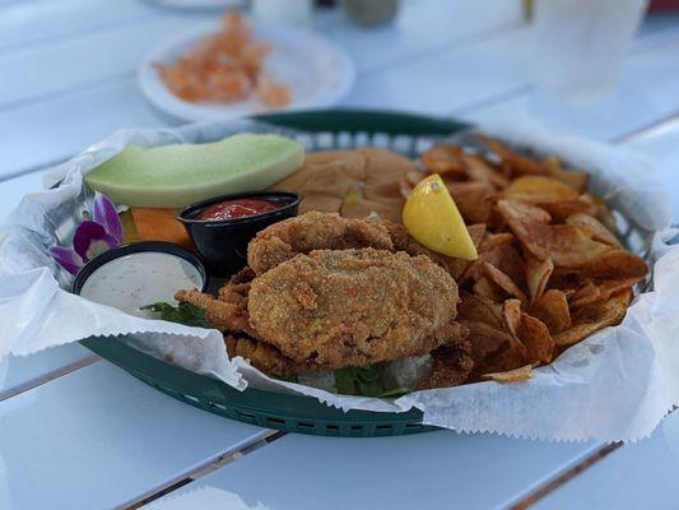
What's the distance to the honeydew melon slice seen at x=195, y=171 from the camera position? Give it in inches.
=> 26.7 in
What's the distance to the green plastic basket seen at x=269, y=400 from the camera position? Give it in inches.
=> 21.6 in
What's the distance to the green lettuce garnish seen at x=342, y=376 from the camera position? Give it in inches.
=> 22.5 in
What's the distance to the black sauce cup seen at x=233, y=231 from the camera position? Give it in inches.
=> 24.4 in
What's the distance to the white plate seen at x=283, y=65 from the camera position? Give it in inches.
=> 37.7 in
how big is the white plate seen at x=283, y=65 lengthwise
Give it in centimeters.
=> 16.4 cm
